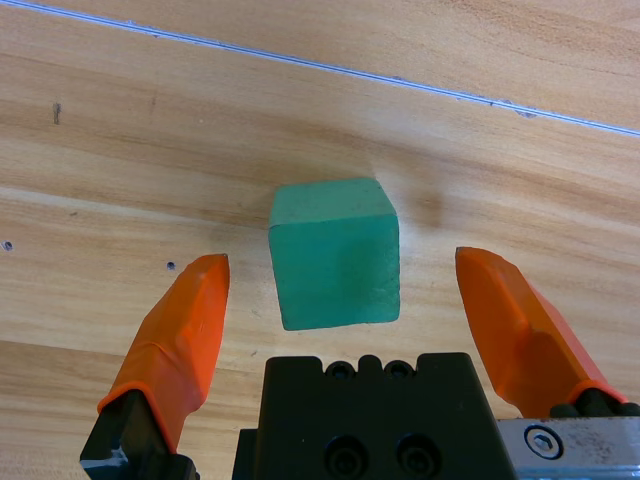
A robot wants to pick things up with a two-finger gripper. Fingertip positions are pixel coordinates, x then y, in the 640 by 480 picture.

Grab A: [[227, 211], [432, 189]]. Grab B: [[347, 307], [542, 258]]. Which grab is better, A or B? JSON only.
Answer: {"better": "A", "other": "slips"}

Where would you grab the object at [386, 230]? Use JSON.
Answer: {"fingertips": [[251, 246], [412, 230]]}

